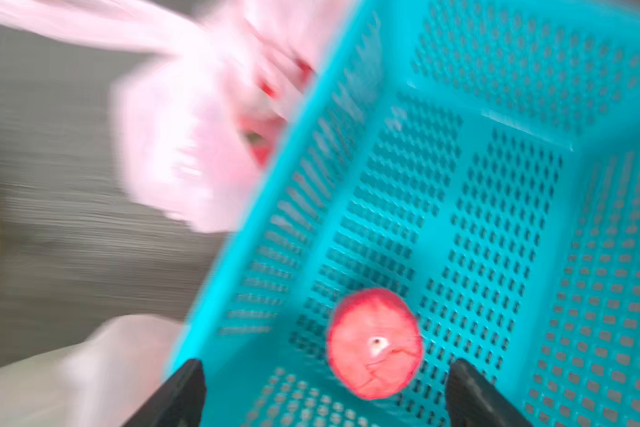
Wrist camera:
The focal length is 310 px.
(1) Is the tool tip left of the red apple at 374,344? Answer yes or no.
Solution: Yes
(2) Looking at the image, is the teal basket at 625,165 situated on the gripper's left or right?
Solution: right
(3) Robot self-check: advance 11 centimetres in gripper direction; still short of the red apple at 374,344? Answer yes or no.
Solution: No
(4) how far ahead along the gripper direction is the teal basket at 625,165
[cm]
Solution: 17.9
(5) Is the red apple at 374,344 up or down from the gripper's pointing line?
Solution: down
